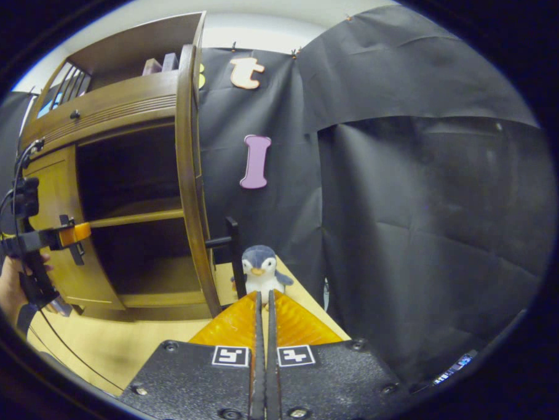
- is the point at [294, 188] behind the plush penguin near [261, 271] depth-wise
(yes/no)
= yes
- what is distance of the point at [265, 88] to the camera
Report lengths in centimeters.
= 90.0
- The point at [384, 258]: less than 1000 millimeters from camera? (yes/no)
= yes
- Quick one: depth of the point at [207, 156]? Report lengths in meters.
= 0.894
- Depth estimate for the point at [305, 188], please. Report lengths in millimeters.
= 1074
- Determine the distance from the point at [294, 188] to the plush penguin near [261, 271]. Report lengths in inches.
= 25.6
